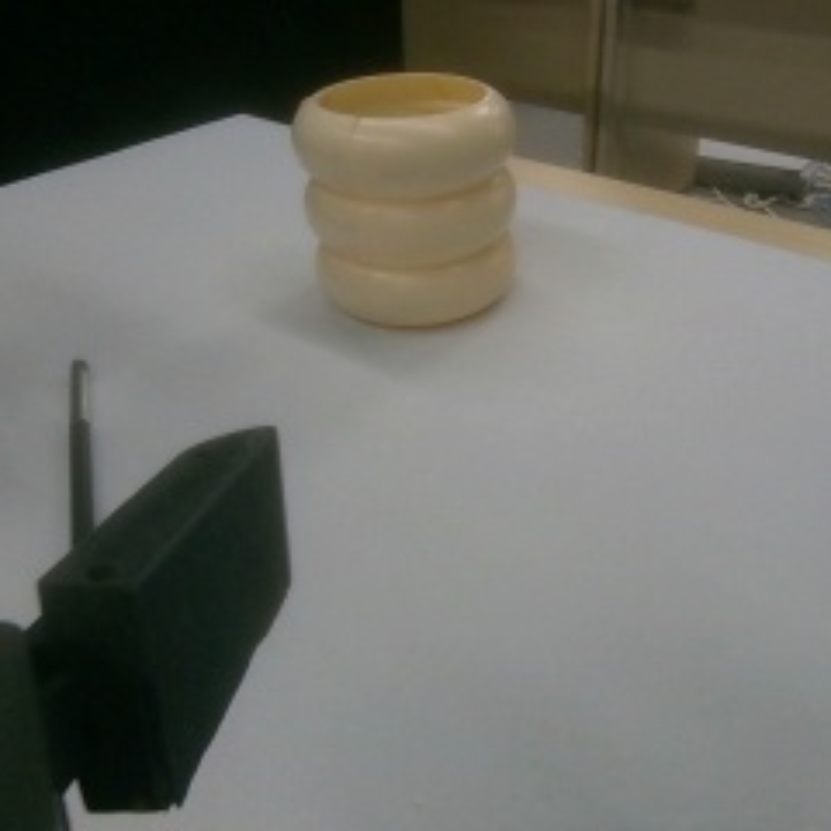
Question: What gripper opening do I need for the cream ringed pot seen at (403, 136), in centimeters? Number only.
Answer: 9.6

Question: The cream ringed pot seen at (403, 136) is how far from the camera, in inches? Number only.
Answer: 12.3

